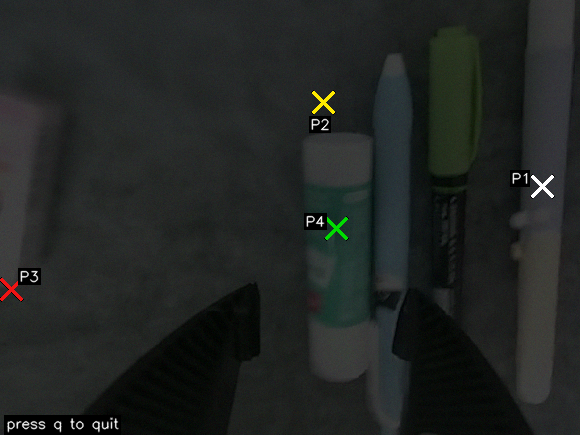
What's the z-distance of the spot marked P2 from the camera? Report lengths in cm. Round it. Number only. 15
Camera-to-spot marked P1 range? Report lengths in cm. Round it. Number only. 15
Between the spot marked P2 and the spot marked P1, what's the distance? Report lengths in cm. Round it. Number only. 7
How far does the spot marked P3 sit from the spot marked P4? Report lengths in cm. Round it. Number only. 12
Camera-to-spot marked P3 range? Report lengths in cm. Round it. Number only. 17
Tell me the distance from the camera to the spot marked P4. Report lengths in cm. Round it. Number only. 14
